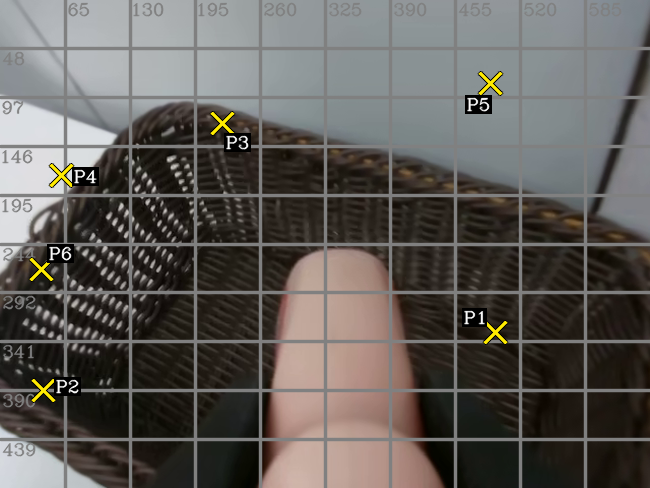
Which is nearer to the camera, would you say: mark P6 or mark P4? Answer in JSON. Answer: {"estimate": "mark P6"}
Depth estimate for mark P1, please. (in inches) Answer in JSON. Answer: {"estimate_in": 13}
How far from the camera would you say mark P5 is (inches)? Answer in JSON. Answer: {"estimate_in": 11}
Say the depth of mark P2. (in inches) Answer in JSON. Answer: {"estimate_in": 12}
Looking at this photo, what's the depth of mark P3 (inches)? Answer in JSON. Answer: {"estimate_in": 13}
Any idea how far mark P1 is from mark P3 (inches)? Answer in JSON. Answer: {"estimate_in": 7}
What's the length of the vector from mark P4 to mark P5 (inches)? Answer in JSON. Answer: {"estimate_in": 13}
